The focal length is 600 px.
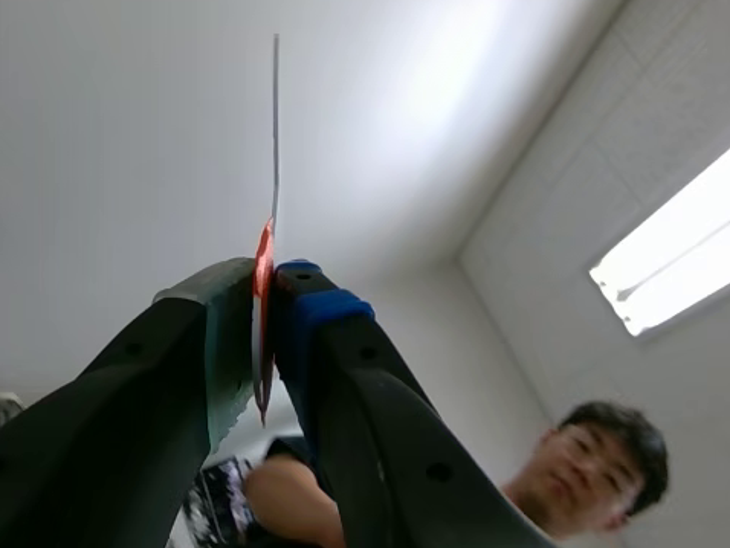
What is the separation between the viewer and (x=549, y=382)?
8.267 ft

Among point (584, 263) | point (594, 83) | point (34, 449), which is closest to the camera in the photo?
point (34, 449)

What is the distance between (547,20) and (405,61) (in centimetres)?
40.3

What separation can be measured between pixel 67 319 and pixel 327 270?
3.160ft

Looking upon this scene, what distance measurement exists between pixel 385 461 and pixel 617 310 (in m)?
2.119

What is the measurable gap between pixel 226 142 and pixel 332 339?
1379 mm

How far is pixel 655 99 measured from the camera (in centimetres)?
162.8

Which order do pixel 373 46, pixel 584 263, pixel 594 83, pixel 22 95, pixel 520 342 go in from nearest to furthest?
pixel 22 95, pixel 373 46, pixel 594 83, pixel 584 263, pixel 520 342

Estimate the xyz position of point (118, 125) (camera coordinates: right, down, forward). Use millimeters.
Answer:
(-506, -304, 1189)

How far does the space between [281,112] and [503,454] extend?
1796 millimetres

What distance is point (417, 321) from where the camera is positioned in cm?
272.4

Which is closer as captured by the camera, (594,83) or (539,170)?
(594,83)

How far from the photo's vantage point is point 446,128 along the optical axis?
1.780 m

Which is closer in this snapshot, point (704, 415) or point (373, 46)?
point (373, 46)

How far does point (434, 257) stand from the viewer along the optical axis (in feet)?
8.910

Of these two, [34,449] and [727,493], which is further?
[727,493]

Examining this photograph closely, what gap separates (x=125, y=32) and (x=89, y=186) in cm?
43.0

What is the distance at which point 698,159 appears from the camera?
157.3 cm

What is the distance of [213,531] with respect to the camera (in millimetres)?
2680

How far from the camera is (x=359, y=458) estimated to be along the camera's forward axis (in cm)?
7.9

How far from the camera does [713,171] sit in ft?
5.054

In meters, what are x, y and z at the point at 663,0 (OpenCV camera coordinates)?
(0.741, -0.681, 1.513)

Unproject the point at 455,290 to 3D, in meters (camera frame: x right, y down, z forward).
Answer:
(0.415, 0.077, 2.806)
